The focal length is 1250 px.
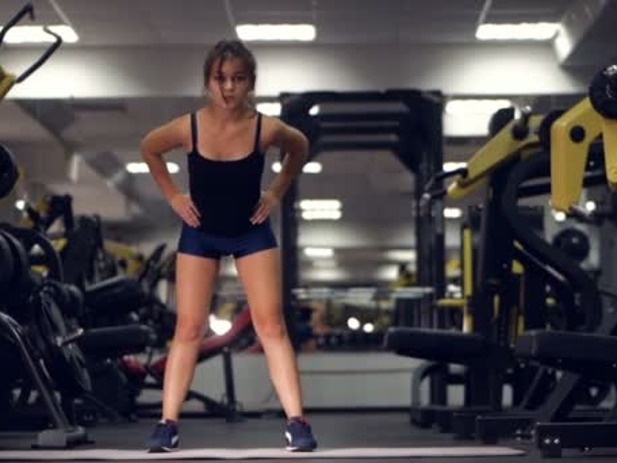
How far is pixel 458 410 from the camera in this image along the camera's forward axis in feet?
17.6

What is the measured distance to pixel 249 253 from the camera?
3851mm

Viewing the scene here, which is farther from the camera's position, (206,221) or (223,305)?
(223,305)

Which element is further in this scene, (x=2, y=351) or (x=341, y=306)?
(x=341, y=306)

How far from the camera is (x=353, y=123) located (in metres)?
9.09

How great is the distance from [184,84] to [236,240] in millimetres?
5982

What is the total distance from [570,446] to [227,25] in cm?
587

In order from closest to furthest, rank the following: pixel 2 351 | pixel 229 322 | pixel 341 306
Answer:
pixel 2 351
pixel 229 322
pixel 341 306

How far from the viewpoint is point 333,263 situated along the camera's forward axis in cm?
2313

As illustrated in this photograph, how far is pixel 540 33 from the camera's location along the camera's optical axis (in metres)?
9.33

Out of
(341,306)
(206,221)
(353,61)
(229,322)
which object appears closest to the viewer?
(206,221)

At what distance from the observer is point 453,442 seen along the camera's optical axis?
4.86 m

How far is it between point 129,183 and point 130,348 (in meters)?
8.73

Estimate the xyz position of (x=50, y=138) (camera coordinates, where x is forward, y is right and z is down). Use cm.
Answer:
(1096, -227, -82)

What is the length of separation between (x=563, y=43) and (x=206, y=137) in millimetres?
6132

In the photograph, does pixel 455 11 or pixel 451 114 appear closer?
pixel 455 11

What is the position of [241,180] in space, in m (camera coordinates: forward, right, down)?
(3.75, -0.20, -0.15)

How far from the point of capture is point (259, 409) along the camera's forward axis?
8.52 metres

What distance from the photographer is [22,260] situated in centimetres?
474

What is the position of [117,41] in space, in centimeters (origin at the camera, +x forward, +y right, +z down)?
(946, -146, -145)

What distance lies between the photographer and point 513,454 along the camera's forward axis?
383 centimetres

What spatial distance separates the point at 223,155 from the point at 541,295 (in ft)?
7.76

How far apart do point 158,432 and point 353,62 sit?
20.9ft
